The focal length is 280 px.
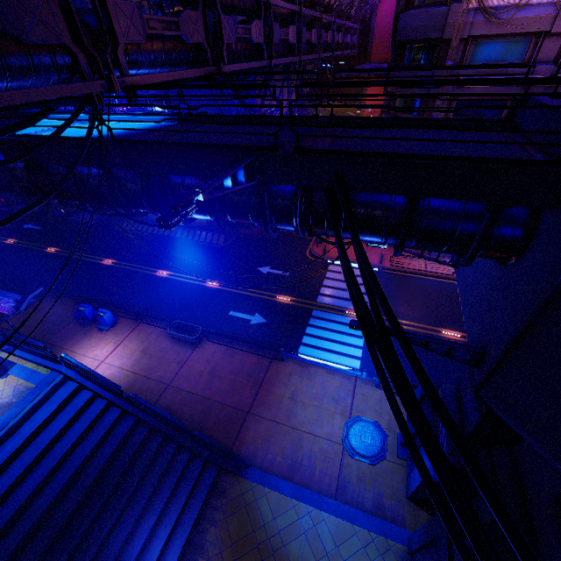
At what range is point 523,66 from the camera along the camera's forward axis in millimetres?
6777

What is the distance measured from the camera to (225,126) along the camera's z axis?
945cm

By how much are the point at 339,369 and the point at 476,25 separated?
21676mm

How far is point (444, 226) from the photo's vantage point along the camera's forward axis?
20.4 feet

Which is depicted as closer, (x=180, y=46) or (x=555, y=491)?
(x=555, y=491)

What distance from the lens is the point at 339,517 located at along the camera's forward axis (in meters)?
11.1

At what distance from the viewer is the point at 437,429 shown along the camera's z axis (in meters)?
11.1

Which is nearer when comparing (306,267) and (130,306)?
(130,306)

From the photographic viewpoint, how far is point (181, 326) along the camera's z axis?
18.4 meters

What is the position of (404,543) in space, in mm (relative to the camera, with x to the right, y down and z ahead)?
(4633, 9805, 10477)

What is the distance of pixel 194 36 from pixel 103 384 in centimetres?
1334

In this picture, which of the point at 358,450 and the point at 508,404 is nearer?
the point at 508,404

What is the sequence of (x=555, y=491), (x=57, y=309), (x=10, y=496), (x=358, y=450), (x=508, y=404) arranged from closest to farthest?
(x=508, y=404), (x=555, y=491), (x=10, y=496), (x=358, y=450), (x=57, y=309)

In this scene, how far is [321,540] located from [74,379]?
11749 mm

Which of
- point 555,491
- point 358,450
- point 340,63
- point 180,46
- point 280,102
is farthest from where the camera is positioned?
point 340,63

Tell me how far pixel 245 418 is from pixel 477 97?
81.3 ft

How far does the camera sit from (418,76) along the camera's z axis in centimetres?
757

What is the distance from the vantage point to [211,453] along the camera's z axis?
12.3 meters

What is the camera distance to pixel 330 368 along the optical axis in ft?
53.9

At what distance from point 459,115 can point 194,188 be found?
69.3 feet

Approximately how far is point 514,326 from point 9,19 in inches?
421

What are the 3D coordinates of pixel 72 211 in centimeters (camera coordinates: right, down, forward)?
(-2612, -863, 3519)

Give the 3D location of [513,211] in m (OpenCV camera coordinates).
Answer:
(4.80, -1.42, 5.78)
